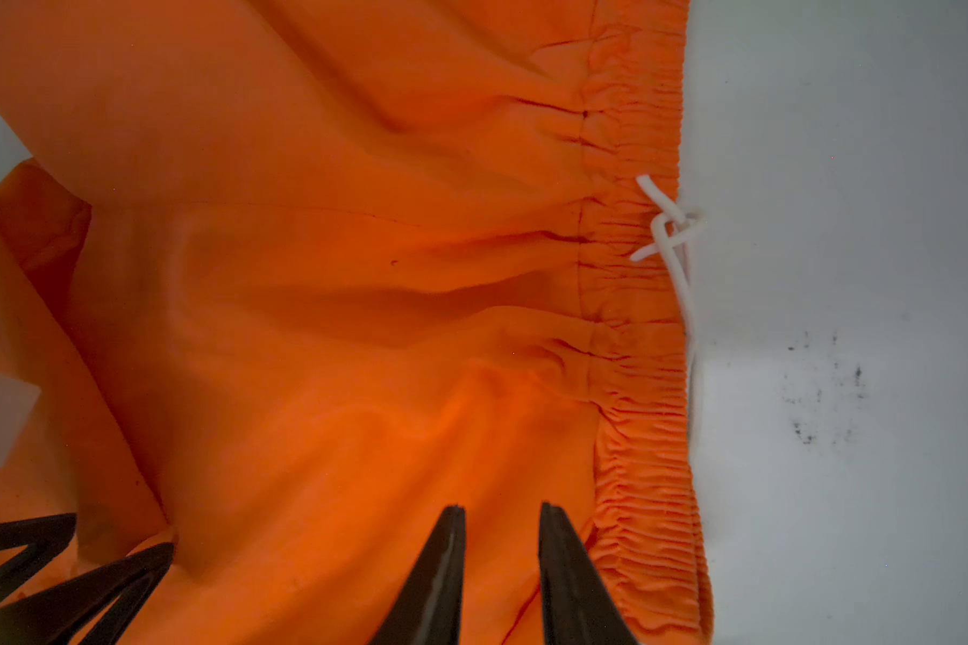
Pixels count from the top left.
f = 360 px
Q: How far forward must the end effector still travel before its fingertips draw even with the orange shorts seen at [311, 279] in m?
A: 0.097 meters.
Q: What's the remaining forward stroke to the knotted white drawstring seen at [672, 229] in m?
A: 0.106 meters.
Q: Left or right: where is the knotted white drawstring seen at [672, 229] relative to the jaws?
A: Right.
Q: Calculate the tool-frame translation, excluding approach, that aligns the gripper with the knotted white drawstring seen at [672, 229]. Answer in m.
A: 0.082 meters to the right, 0.048 meters up.
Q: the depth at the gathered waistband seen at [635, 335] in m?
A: 0.164 meters.
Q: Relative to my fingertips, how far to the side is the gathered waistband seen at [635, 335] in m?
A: 0.063 meters to the right.
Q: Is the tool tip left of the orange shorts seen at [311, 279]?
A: Nope.
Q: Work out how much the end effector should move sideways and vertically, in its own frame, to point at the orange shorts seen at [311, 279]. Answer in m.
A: 0.087 meters to the left, 0.028 meters up.
